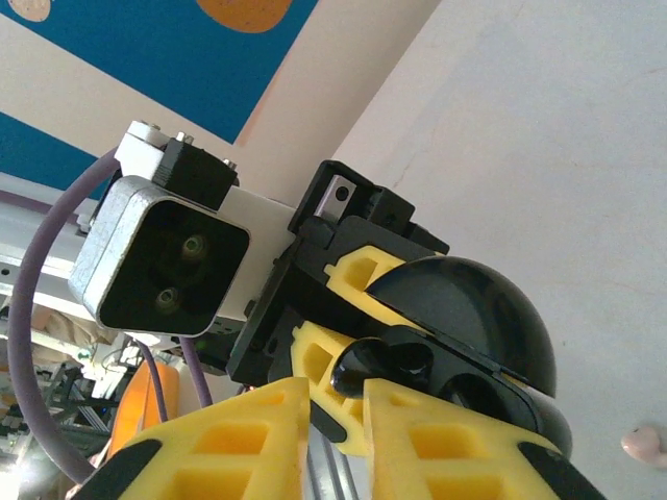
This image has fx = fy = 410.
From the hand's current position, the domed lid at 469,302 is to the right.
The tool-frame vertical offset from the gripper line to the domed lid at 469,302 comes out to 2.9 cm up.
